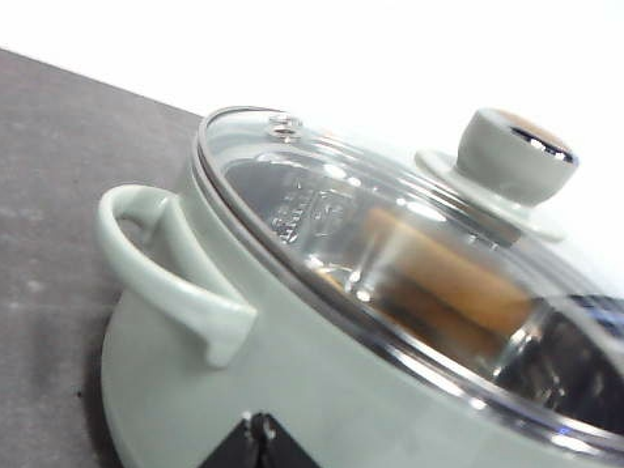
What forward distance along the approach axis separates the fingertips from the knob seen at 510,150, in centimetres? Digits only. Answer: 12
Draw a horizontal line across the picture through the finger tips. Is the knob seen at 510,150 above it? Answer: yes
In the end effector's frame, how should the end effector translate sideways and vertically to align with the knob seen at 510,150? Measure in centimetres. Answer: 10 right and 5 up
